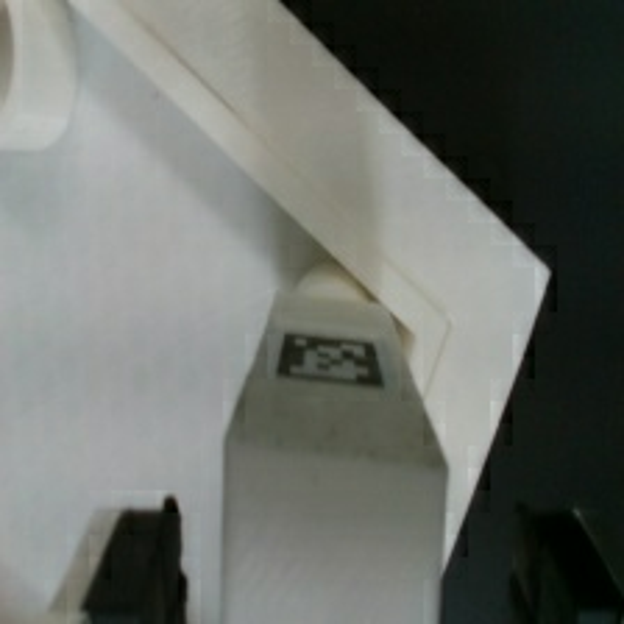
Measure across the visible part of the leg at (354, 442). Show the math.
Actual span ≈ 3.0 cm
Edges: (229, 442), (435, 442)
Span in pixels = 435 − 229 = 206 px
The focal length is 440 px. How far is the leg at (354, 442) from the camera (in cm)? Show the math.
Distance = focal length × actual span / span in pixels = 440 × 3.0 / 206 = 6.4 cm
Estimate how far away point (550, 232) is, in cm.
14.7
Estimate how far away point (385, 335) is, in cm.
10.5
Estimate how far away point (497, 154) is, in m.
0.14
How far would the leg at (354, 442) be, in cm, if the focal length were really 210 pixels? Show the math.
Distance = focal length × actual span / span in pixels = 210 × 3.0 / 206 = 3.1 cm
